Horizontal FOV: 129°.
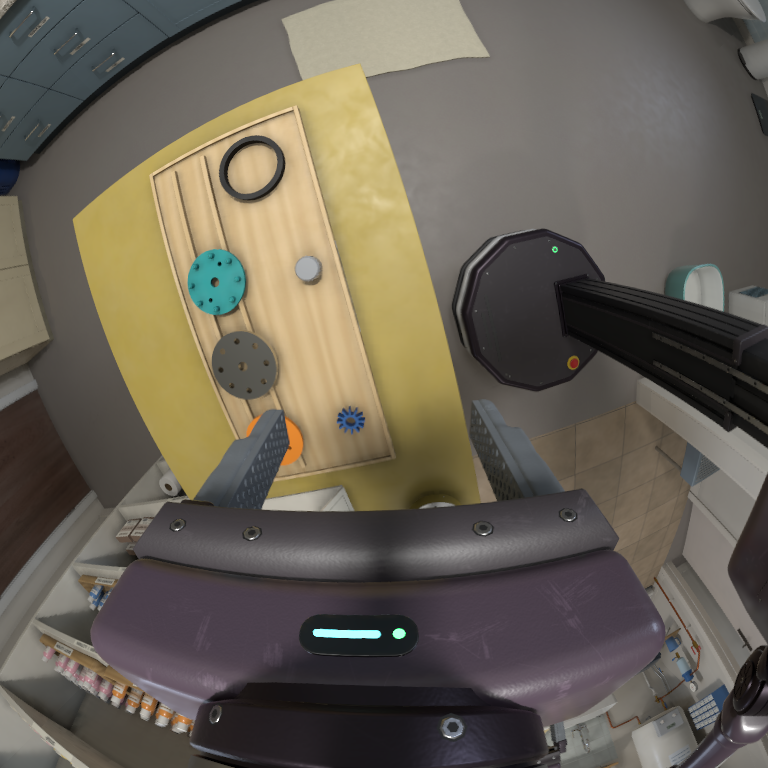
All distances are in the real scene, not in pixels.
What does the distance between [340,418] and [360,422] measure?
25 mm

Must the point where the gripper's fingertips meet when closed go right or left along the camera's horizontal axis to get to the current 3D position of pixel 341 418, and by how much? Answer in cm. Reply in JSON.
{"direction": "left", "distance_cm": 4.5}

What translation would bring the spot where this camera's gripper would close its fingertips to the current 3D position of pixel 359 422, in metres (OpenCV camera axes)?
(-0.025, 0.025, 0.221)

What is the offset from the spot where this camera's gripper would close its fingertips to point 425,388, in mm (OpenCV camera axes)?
(50, -14, 224)

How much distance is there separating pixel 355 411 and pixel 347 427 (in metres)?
0.02

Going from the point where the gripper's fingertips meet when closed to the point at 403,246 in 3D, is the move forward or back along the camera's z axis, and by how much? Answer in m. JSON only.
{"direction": "forward", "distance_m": 0.167}

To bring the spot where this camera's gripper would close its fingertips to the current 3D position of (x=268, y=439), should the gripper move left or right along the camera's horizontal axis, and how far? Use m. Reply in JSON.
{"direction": "left", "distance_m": 0.046}

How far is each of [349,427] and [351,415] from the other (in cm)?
1.6

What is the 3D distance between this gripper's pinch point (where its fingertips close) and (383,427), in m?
0.23

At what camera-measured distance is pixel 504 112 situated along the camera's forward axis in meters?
0.92

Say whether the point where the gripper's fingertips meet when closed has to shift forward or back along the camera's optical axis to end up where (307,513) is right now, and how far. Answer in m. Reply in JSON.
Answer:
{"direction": "back", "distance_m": 0.089}

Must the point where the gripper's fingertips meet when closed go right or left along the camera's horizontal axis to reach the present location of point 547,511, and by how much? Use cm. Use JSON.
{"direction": "right", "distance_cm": 4.0}

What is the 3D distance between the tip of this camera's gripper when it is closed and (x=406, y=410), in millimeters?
236

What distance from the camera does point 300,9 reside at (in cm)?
72.6

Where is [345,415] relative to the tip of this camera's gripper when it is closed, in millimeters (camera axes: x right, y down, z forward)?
(-40, 16, 218)

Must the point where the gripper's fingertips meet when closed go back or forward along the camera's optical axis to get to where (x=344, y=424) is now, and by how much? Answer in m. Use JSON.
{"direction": "forward", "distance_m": 0.222}

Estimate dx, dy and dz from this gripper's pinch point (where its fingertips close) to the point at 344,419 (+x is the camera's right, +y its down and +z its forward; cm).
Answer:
(-4.2, 2.1, 21.9)

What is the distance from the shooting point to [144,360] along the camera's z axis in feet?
1.22

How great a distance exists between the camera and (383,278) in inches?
13.47

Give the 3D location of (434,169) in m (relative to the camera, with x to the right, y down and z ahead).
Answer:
(0.176, -0.748, 1.017)
